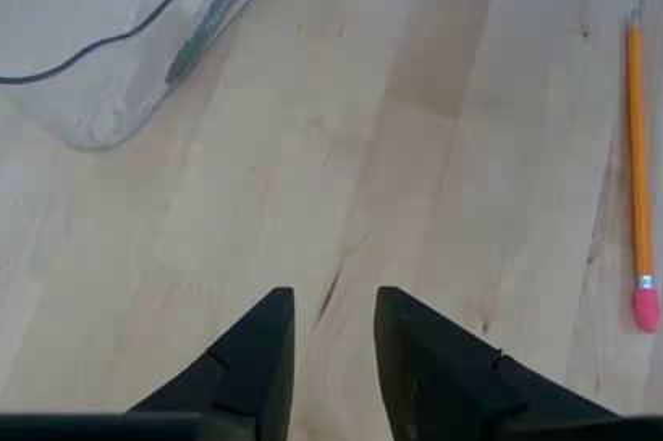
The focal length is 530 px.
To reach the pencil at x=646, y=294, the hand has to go right.
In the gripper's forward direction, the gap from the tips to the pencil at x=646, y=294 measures 165 mm.
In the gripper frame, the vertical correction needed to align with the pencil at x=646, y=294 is 77 mm down.
